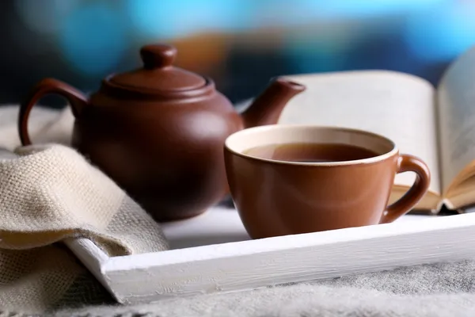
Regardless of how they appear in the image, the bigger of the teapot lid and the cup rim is the cup rim.
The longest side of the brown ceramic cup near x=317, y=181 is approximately 0.119 m.
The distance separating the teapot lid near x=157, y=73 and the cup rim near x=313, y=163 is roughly 0.146 m.
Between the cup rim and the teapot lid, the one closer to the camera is the cup rim.
